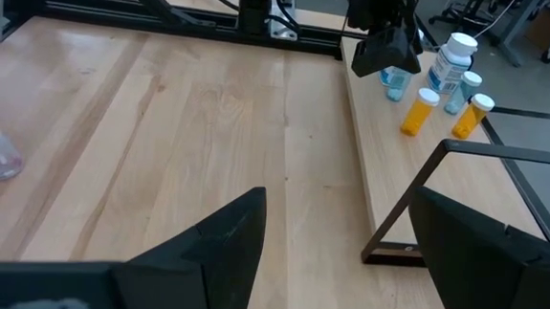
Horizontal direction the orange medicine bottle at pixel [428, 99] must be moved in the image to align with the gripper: left.
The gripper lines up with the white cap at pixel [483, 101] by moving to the right.
